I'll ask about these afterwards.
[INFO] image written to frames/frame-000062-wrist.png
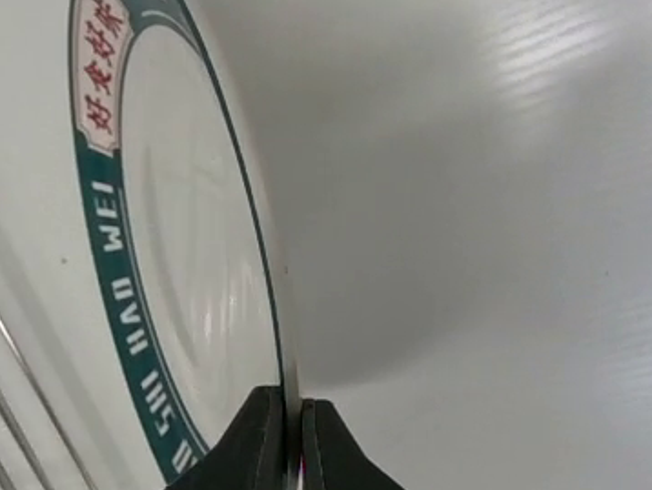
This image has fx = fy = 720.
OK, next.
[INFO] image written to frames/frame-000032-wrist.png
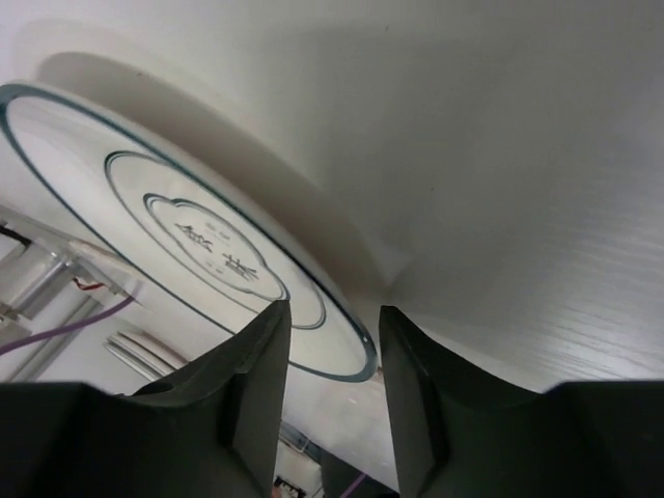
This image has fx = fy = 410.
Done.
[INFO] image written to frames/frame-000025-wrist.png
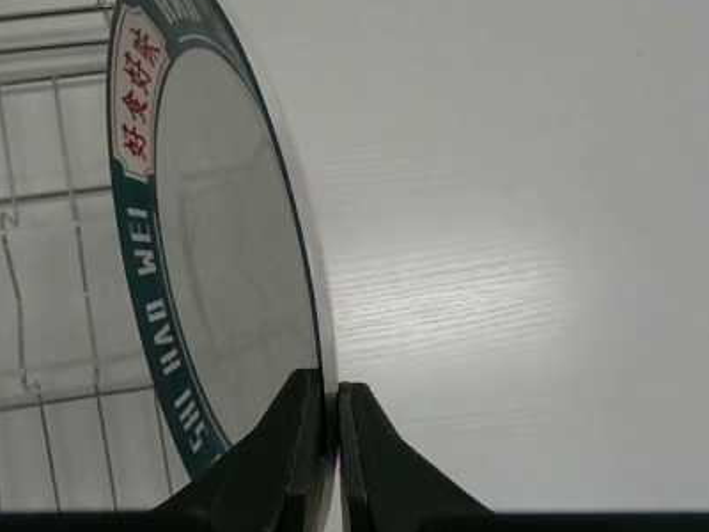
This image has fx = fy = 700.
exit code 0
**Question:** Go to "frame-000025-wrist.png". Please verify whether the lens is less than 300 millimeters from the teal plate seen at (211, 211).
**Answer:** Yes.

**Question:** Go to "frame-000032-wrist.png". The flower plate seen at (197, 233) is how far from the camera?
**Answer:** 174 millimeters.

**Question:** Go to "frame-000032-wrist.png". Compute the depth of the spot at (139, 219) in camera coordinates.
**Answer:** 201 millimeters.

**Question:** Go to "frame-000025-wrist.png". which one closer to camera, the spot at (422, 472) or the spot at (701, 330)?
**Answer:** The spot at (422, 472).

